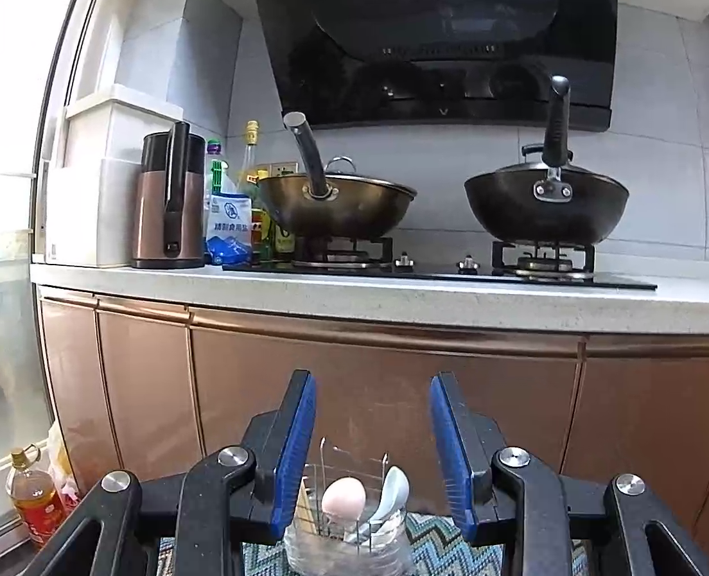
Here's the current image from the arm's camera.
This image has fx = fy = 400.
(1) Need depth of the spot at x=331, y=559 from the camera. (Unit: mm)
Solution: 368
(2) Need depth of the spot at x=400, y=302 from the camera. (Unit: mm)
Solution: 488
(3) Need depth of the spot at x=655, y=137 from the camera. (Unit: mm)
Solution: 825
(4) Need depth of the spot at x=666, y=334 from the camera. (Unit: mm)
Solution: 398
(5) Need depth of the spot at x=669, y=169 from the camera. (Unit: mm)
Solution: 823
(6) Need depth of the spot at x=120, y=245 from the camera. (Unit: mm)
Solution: 698
